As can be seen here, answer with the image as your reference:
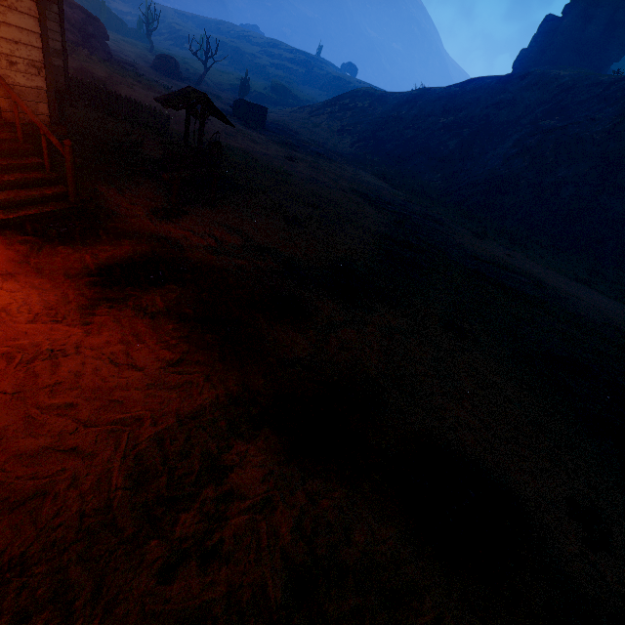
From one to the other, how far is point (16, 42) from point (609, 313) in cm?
1766

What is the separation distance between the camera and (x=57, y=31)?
9172 mm

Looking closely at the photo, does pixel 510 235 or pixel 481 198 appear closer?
pixel 510 235

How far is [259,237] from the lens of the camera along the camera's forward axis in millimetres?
7371

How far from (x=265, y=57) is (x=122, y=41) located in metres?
33.9

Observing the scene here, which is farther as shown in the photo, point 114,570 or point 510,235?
point 510,235

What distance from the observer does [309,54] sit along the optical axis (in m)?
78.6

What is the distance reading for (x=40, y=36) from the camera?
5.57 m

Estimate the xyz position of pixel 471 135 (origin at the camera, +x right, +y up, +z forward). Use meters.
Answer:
(15.82, 17.67, 31.16)

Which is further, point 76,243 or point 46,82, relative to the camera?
point 46,82

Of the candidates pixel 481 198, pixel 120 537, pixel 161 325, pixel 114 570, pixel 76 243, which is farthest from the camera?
pixel 481 198

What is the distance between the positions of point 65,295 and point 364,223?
32.1 feet

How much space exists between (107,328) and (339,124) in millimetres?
43975

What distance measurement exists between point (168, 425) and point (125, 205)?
220 inches

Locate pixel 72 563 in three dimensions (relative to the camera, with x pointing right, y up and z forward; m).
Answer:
(-1.48, -1.56, 1.93)

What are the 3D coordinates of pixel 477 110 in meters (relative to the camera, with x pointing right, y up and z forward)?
(18.18, 22.28, 34.53)

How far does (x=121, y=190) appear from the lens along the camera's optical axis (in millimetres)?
7211

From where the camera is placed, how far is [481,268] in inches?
452

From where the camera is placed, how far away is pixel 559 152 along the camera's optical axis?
22734 millimetres

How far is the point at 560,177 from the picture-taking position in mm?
21328

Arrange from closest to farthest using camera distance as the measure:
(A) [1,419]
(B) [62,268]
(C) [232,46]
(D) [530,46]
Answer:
(A) [1,419], (B) [62,268], (D) [530,46], (C) [232,46]

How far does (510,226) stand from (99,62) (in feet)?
104

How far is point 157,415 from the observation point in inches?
116
